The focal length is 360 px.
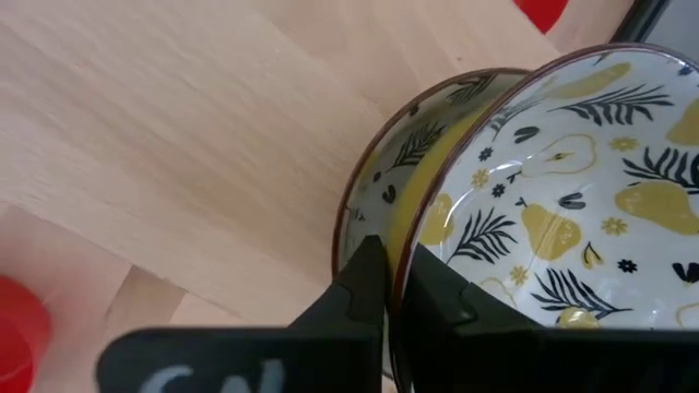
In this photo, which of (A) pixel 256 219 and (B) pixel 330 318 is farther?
(A) pixel 256 219

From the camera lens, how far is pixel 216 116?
147 millimetres

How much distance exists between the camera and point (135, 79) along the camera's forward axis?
13.5cm

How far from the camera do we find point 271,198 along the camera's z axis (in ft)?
0.526

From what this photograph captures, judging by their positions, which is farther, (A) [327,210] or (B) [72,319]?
(B) [72,319]

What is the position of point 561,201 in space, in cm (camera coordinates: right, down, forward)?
(8.6, 0.2, 14.1)

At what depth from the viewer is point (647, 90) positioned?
0.360 ft

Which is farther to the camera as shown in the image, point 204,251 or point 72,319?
point 72,319

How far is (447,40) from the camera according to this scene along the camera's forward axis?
0.556 ft

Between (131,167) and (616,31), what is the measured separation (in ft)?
1.448

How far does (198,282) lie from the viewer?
158mm

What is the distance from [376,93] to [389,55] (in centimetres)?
1.8

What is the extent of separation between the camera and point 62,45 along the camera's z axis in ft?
0.415

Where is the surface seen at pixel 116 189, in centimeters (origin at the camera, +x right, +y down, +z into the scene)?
(-9.4, -0.3, 14.1)

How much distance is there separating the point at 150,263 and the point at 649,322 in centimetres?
20.3

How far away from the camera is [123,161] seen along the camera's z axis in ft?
0.460

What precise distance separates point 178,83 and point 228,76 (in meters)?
0.020

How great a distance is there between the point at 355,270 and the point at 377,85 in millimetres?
111

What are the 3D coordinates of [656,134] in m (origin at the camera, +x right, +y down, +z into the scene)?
(0.108, -0.022, 0.122)

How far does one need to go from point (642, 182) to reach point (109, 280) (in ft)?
1.149

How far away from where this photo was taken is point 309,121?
15.9 centimetres

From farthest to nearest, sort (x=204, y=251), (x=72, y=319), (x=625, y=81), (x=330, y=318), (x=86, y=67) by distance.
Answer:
(x=72, y=319) > (x=204, y=251) > (x=86, y=67) > (x=625, y=81) > (x=330, y=318)

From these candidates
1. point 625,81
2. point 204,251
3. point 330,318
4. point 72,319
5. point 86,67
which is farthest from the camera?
point 72,319
